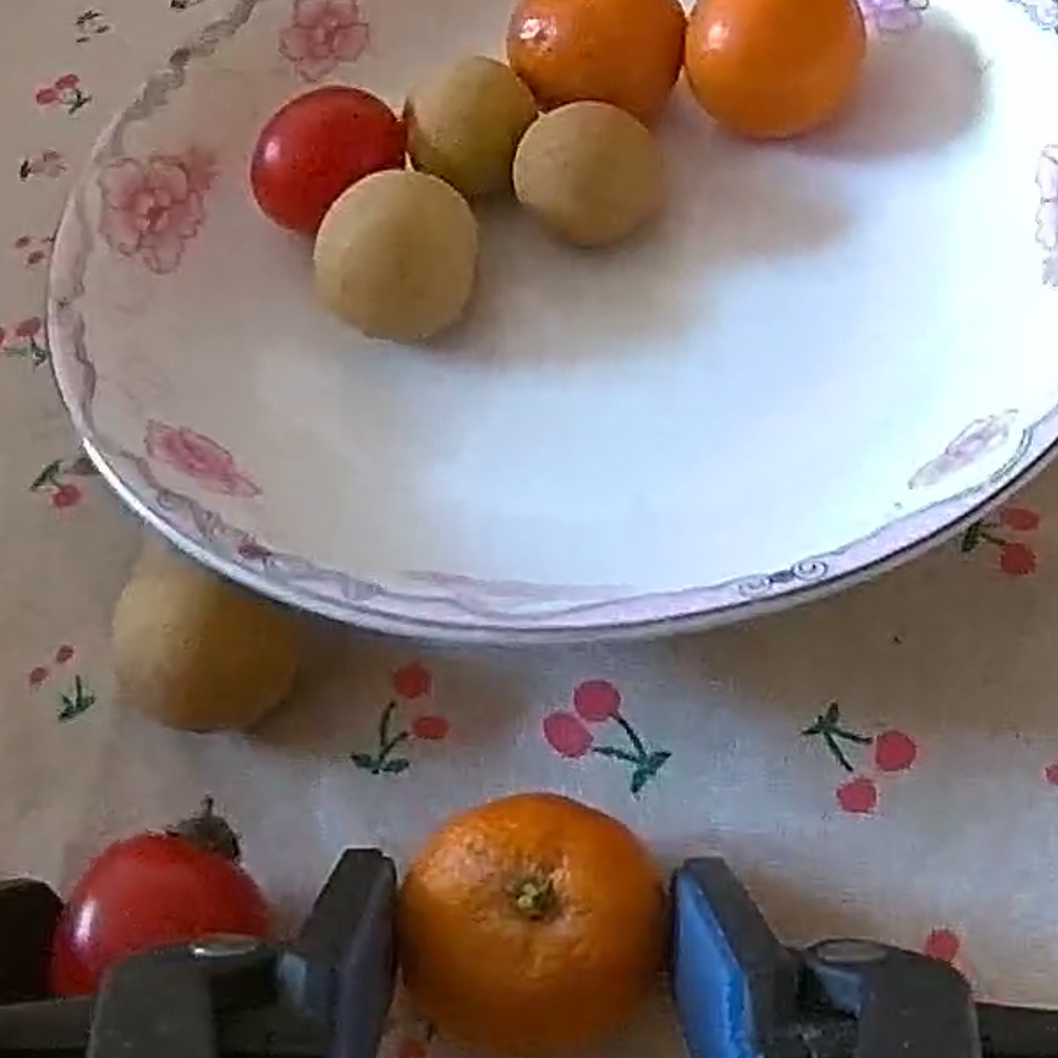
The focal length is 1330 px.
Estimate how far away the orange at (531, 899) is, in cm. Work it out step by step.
Physical size: about 2.9 cm
Edge pixels: (531, 794), (531, 1057)
Size in the image = 1057 - 794 = 263 px
Depth = focal length * physical size / size in the image = 1330 * 2.9 / 263 = 14.7 cm
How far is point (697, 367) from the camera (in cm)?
20.9
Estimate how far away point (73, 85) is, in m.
0.293
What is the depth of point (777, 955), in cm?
10.8
